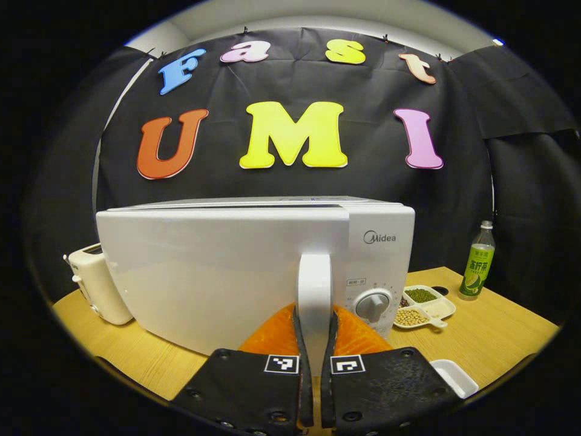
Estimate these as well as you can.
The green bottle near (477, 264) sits 23 centimeters from the camera.
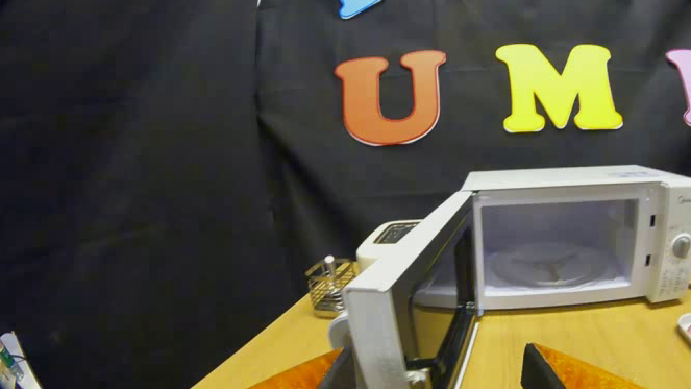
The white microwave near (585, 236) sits 54 centimeters from the camera.
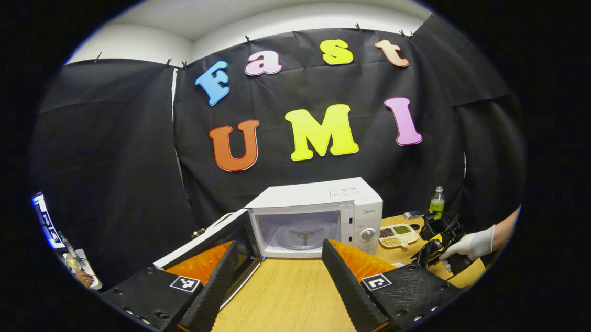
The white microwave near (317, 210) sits 42 centimeters from the camera.
